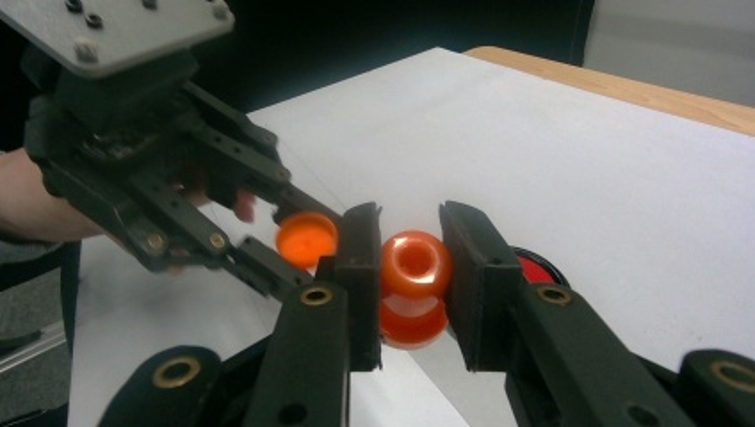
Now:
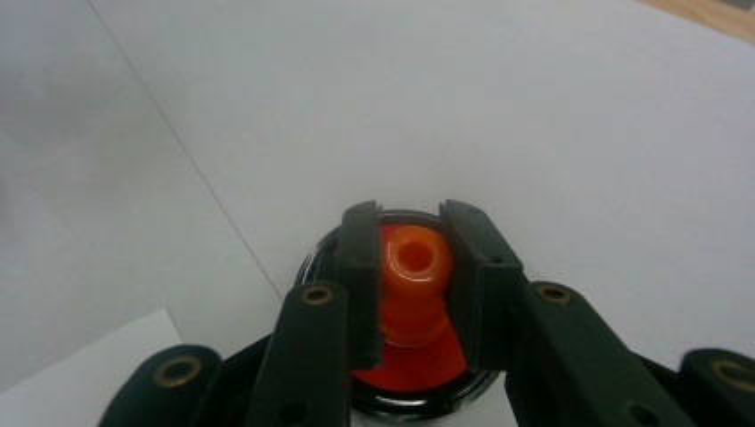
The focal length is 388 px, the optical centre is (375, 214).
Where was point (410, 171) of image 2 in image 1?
[499, 230]
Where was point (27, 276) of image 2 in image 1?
hidden
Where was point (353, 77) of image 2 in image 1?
[454, 176]
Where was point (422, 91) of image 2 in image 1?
[501, 182]
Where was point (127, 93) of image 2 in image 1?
[317, 193]
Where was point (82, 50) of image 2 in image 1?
hidden
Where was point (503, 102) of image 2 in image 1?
[556, 185]
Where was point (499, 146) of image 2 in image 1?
[556, 213]
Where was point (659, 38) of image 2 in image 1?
[671, 135]
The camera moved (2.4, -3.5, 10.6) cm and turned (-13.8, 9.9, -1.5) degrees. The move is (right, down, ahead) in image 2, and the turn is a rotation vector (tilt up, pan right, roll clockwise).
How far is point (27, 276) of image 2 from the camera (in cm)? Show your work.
Same point in image 1: hidden, so can't triangulate
Depth by eye ≈ 13.5 cm
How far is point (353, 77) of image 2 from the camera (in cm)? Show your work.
Same point in image 1: (454, 176)
Lens distortion: small
With the camera's turn undone = (454, 176) rotated by (13.8, -9.9, 1.5) degrees = (390, 80)
Shift in x = 390 - 353 = 37 px
Pixels from centre = 390 - 375 = 15 px
Depth = (focal length * move right - pixels from centre * move ahead) / shift = (388 * 2.4 - 15 * 10.6) / 37 = (931.2 - 159) / 37 = 772.2 / 37 = 20.9 cm
